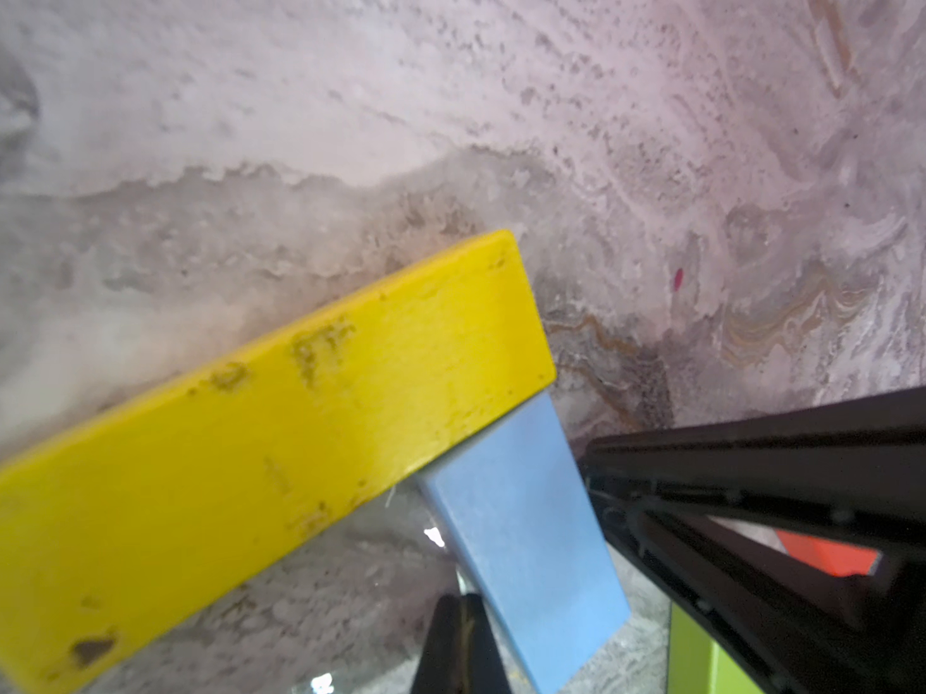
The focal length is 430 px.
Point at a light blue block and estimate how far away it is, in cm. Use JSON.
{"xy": [521, 552], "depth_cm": 8.4}
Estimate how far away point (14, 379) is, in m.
0.06
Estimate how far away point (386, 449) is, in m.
0.07
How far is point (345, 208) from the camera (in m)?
0.07
